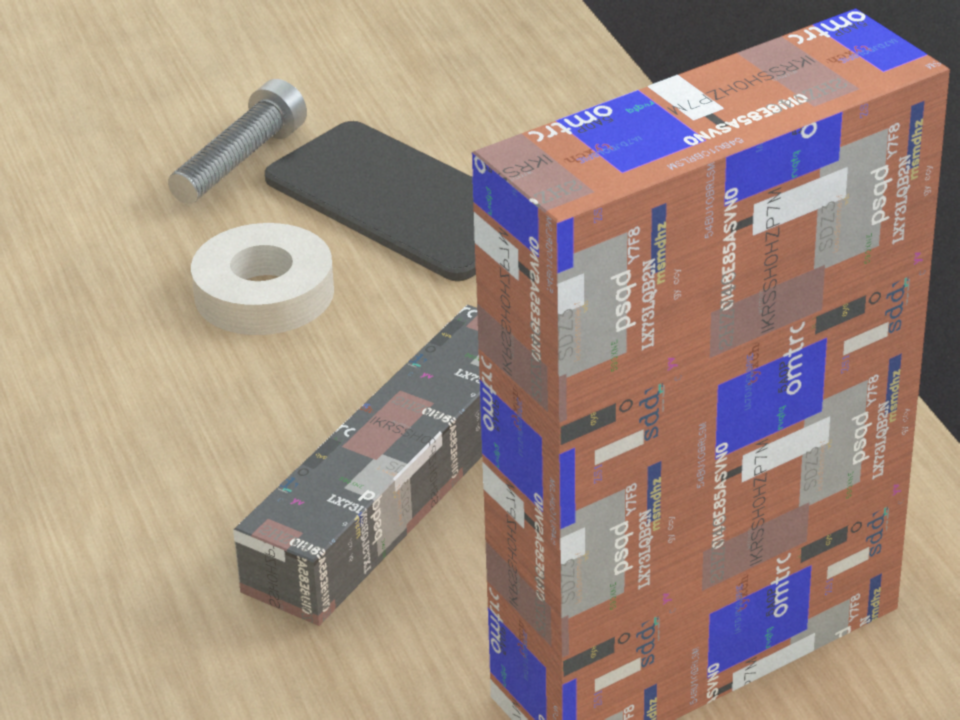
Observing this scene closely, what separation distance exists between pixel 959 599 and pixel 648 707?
0.528 ft

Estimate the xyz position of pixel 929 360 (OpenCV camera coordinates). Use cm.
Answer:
(35.7, 0.0, 205.1)

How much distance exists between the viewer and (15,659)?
111.5cm

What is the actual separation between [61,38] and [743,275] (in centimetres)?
69.5

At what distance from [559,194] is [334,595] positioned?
0.969 ft

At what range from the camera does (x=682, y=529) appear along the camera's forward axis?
1.011 meters

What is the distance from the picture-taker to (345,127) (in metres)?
1.432

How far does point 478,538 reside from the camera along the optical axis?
116.9 cm

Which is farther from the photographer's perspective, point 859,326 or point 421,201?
point 421,201

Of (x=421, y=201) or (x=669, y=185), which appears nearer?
(x=669, y=185)

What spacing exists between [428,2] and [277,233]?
279 mm

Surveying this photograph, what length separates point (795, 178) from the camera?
0.942m

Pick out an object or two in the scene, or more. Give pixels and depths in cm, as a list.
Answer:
- box (367, 481): 114.3 cm

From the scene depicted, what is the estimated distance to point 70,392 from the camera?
1.263m

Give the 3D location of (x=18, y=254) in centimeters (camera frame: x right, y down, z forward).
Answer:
(-24.3, -5.5, 135.8)

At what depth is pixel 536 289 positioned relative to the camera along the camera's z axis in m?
0.917

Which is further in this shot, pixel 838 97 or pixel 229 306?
pixel 229 306

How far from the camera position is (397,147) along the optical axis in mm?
1415
